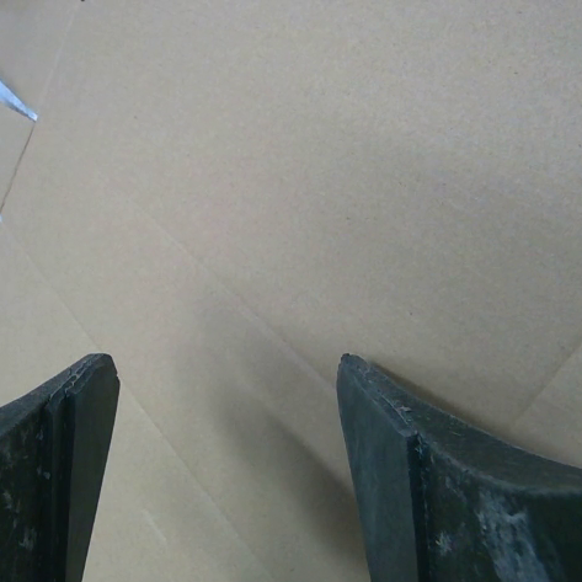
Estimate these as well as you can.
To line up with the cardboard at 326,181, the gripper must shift right.
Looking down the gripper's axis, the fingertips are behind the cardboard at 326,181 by 51 millimeters.
